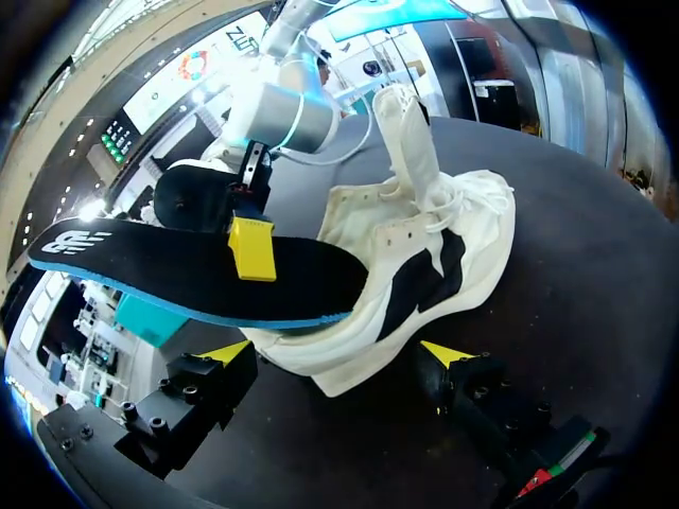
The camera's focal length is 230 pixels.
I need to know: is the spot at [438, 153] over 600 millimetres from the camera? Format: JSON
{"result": false}
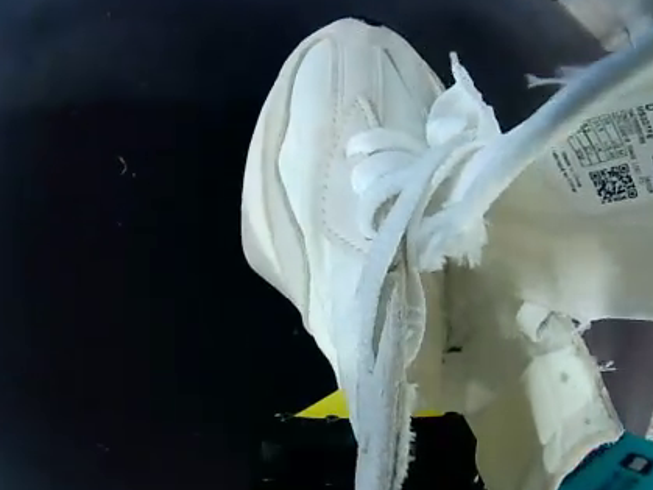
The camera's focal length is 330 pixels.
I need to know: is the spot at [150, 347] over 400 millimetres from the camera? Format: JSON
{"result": false}
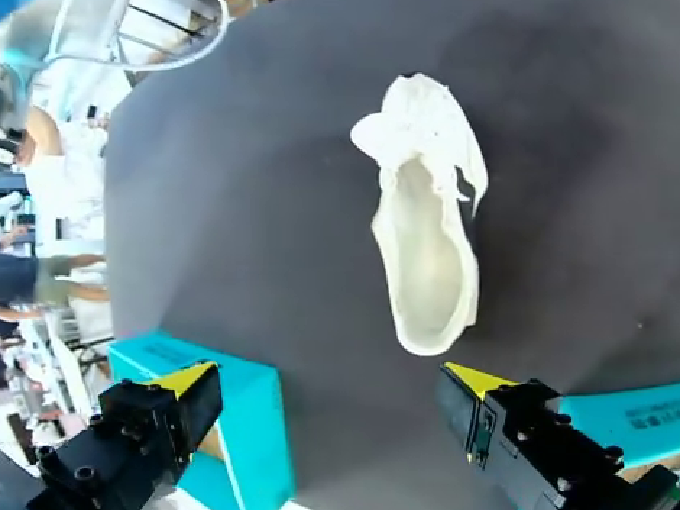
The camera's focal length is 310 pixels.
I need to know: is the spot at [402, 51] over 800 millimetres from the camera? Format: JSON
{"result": false}
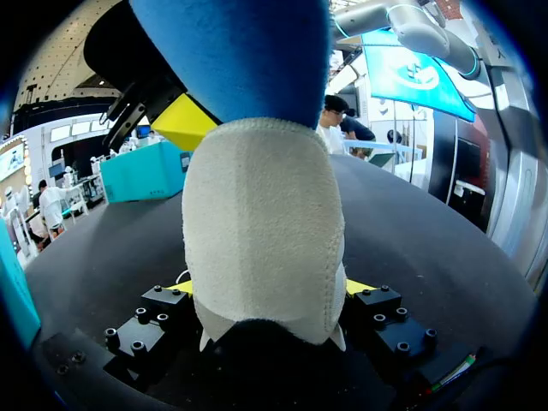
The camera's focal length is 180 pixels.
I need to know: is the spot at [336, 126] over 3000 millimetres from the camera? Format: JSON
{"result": false}
